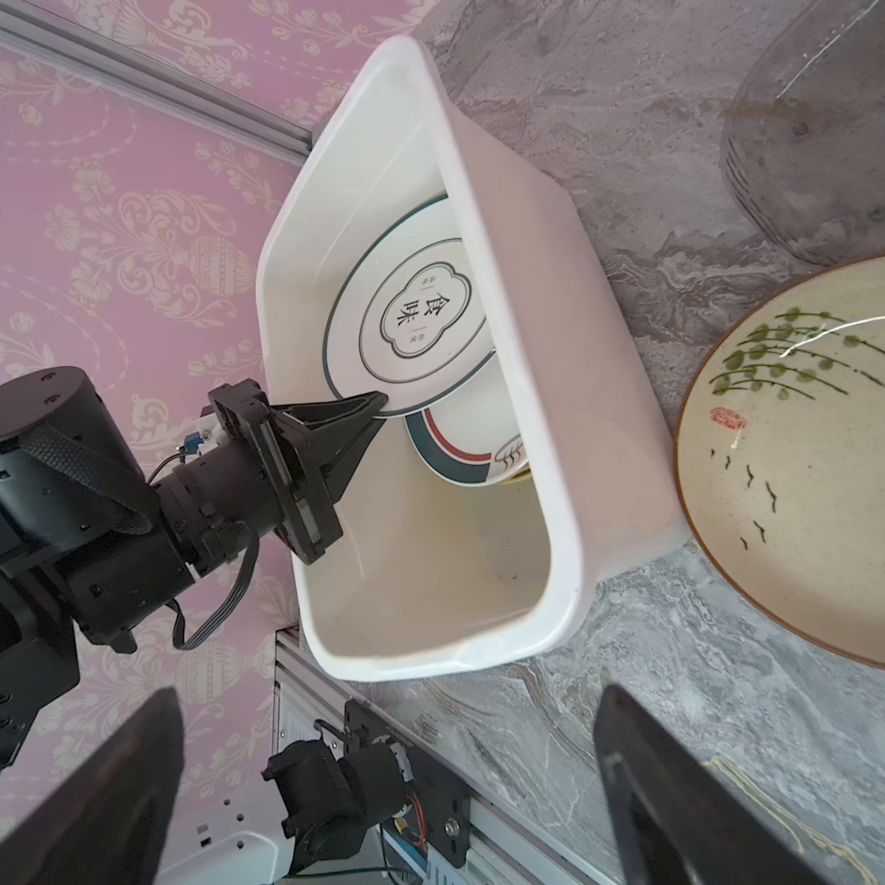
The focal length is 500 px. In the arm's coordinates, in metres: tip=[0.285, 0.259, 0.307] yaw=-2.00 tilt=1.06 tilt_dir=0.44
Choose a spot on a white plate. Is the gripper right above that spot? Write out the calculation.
White plate: pixel (407, 345)
Spot straight below the gripper: (380, 715)
Offset right in the picture ≈ -0.190 m, after correcting for the viewing angle (in raw pixels, the point is right of the landing spot)
Offset up in the picture ≈ 0.142 m
Picture right, in the arm's axes = (cos(yaw), sin(yaw)) = (cos(-2.00), sin(-2.00)) = (-0.416, -0.909)
Picture up, in the arm's axes = (-sin(yaw), cos(yaw)) = (0.909, -0.416)
Move = offset right × picture right + offset up × picture up = -0.190 × (-0.416, -0.909) + 0.142 × (0.909, -0.416) = (0.208, 0.114) m
Target = tip + move = (0.285, 0.259) + (0.208, 0.114) = (0.493, 0.373) m
Distance to move = √(0.208² + 0.114²) = 0.237 m
Lined up (within 0.02 m)? 0.237 ≥ 0.02, so no
